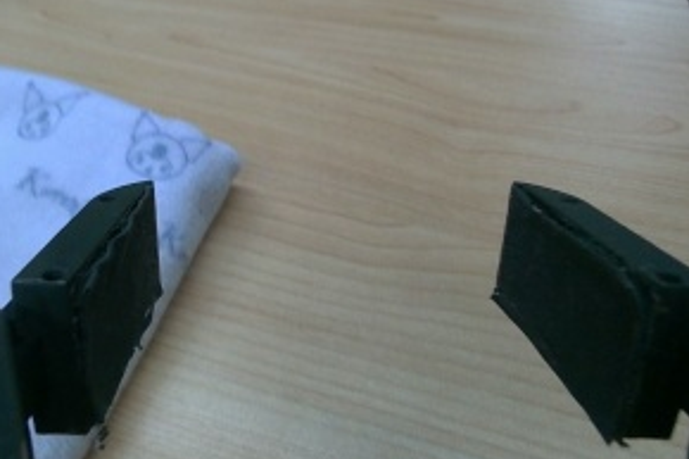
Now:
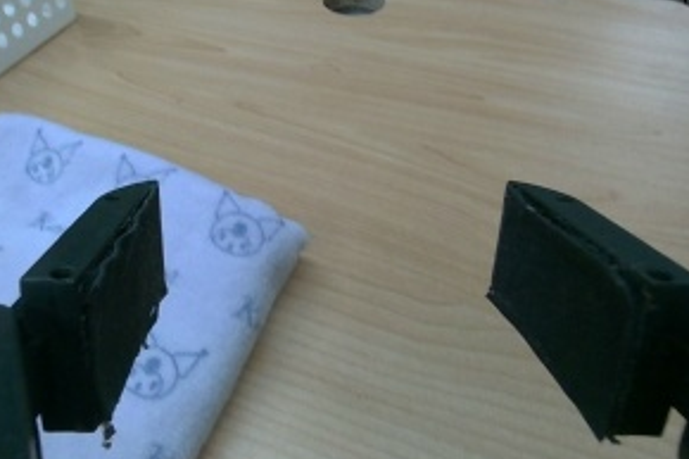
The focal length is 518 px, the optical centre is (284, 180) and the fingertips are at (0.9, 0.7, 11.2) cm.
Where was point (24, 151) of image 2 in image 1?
out of view
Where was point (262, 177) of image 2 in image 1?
[198, 107]
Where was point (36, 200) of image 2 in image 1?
out of view
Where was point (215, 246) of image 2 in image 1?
[131, 170]
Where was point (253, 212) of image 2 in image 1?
[174, 133]
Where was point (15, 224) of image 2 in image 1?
out of view
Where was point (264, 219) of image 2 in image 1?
[188, 140]
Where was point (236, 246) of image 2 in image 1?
[155, 169]
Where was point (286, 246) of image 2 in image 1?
[214, 168]
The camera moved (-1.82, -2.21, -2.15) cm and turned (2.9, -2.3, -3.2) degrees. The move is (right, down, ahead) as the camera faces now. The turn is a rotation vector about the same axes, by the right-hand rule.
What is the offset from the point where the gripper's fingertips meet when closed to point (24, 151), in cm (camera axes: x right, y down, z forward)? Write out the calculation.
Match in image 1: out of view, so can't triangulate
Estimated depth ≈ 24.3 cm
Right of the camera = (x - centre x) × depth / focal length = (24 - 284) × 24.3 / 518 = -12.2 cm
Down from the camera = (y - centre y) × depth / focal length = (151 - 180) × 24.3 / 518 = -1.4 cm
From the fingertips = (right, down, depth) - fingertips = (-12.2, -1.4, 24.3) - (0.9, 0.7, 11.2) = (-13.1, -2.1, 13.1) cm
Would closing now pinch that exact spot? no
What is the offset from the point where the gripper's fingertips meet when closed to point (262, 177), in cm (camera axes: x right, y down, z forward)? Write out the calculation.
Match in image 1: (198, 107)
Lens distortion: small
With the camera's turn undone = (198, 107) rotated by (-2.9, 2.3, 3.2) degrees = (223, 130)
Disparity in y = 130 - 177 = -47 px
Pixels from centre = 130 - 180 = -50 px
Depth = (focal length × move down - pixels from centre × move ahead) / disparity = (518 × (-2.21) - (-50) × (-2.15)) / (-47) = (-1144.78 - 107.5) / (-47) = -1252.28 / (-47) = 26.6 cm
Right of the camera = (x - centre x) × depth / focal length = (262 - 284) × 26.6 / 518 = -1.1 cm
Down from the camera = (y - centre y) × depth / focal length = (177 - 180) × 26.6 / 518 = -0.2 cm
From the fingertips = (right, down, depth) - fingertips = (-1.1, -0.2, 26.6) - (0.9, 0.7, 11.2) = (-2.0, -0.9, 15.4) cm
Would closing now pinch that exact spot? no
